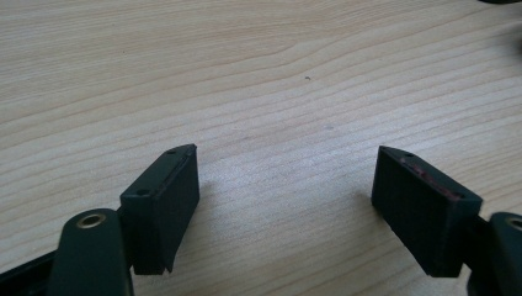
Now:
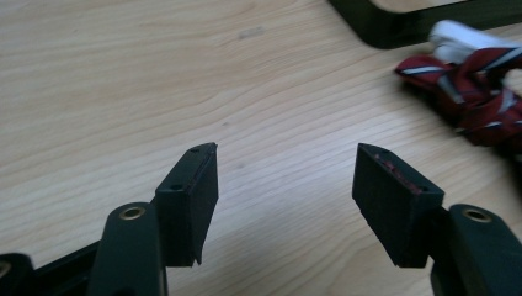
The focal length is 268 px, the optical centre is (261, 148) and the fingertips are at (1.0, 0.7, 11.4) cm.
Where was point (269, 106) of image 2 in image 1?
[358, 61]
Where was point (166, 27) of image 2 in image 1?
out of view
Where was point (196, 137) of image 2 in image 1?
[273, 90]
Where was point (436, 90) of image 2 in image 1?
out of view
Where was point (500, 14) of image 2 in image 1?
out of view
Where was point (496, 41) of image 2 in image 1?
out of view
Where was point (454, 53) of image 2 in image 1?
out of view
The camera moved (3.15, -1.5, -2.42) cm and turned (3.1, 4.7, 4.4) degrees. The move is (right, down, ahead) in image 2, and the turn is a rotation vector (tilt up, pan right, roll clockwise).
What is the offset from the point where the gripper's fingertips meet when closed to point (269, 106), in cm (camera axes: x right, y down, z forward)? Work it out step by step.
Same point in image 1: (358, 61)
Lens distortion: small
With the camera's turn undone = (358, 61) rotated by (-3.1, -4.7, -4.4) degrees = (326, 73)
Parallax in x = 326 - 269 = 57 px
Pixels from centre = 326 - 261 = 65 px
Depth = (focal length × move right - pixels from centre × move ahead) / parallax = (268 × 3.15 - 65 × (-2.42)) / 57 = (844.2 - (-157.3)) / 57 = 1001.5 / 57 = 17.6 cm
Right of the camera = (x - centre x) × depth / focal length = (269 - 261) × 17.6 / 268 = 0.5 cm
Down from the camera = (y - centre y) × depth / focal length = (106 - 148) × 17.6 / 268 = -2.8 cm
Offset = (right, down, depth) - fingertips = (0.5, -2.8, 17.6) - (1.0, 0.7, 11.4) = (-0.5, -3.5, 6.2) cm
Between the fingers? no
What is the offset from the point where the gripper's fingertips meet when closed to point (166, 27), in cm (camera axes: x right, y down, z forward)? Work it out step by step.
Same point in image 1: out of view, so can't triangulate
Depth by eye ≈ 21.4 cm
Right of the camera = (x - centre x) × depth / focal length = (166 - 261) × 21.4 / 268 = -7.6 cm
Down from the camera = (y - centre y) × depth / focal length = (27 - 148) × 21.4 / 268 = -9.7 cm
Offset = (right, down, depth) - fingertips = (-7.6, -9.7, 21.4) - (1.0, 0.7, 11.4) = (-8.6, -10.4, 10.0) cm
Between the fingers? no
